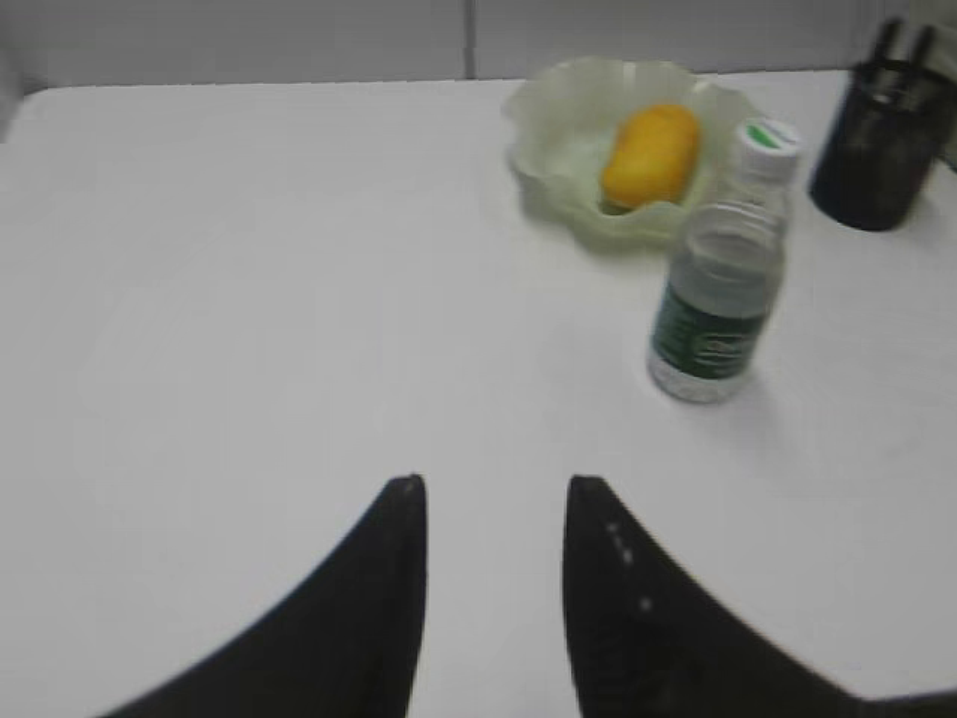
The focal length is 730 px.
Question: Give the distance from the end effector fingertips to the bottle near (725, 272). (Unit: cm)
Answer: Approximately 29.4 cm.

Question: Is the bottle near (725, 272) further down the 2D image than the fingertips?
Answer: No.

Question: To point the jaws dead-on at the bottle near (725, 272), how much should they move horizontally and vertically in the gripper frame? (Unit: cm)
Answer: 12.2 cm to the right, then 3.2 cm down.

